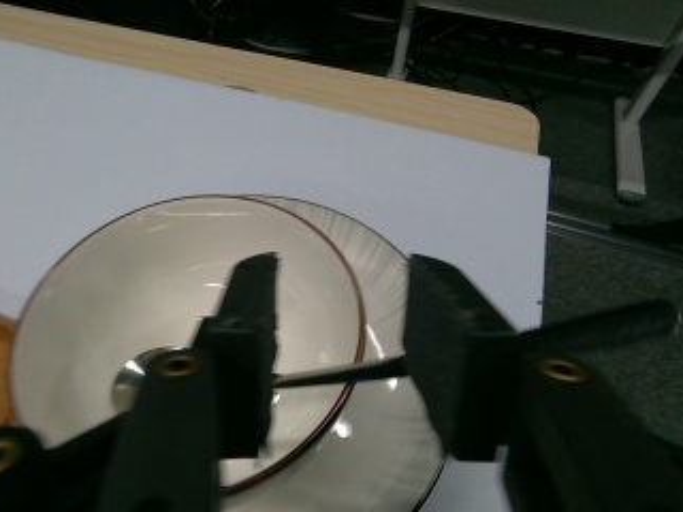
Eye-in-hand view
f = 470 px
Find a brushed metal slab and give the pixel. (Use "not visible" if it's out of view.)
not visible

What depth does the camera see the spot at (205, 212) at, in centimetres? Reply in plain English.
Maybe 18.7 cm.

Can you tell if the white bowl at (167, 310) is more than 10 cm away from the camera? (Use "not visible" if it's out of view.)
Yes.

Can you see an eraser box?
No.

